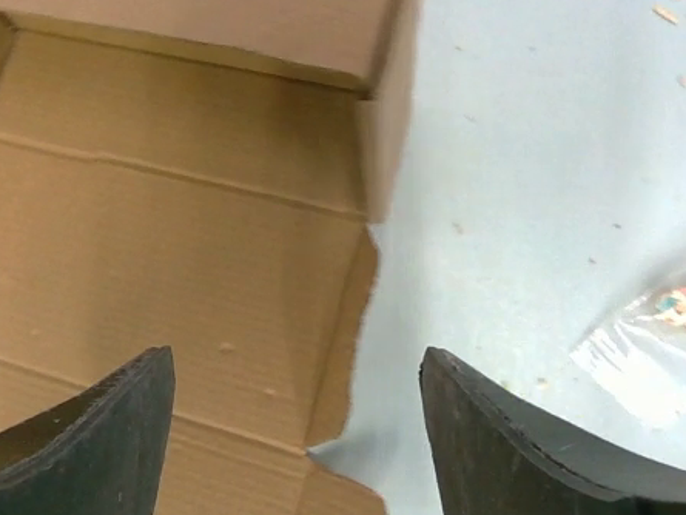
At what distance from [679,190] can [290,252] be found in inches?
5.83

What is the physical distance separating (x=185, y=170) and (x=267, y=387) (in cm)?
9.9

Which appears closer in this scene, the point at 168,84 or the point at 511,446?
the point at 511,446

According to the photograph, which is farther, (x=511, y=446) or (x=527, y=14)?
(x=527, y=14)

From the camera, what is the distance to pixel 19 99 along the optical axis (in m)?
0.267

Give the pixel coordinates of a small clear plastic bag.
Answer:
[679,329]

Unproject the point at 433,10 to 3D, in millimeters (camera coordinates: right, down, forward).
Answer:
(37, -101, 253)

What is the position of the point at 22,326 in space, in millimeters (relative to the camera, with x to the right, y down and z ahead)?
(-141, 30, 253)

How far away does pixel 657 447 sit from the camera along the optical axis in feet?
0.714

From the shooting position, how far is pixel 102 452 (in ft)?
0.305

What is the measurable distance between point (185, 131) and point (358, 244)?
0.091 m

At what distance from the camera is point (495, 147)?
24.0 centimetres

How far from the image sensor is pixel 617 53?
241 mm

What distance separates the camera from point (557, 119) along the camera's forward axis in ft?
0.785

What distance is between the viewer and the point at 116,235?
0.257 m

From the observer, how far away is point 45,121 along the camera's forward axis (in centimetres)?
26.5

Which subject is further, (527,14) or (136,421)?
(527,14)

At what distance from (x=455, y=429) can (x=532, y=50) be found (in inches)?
7.05
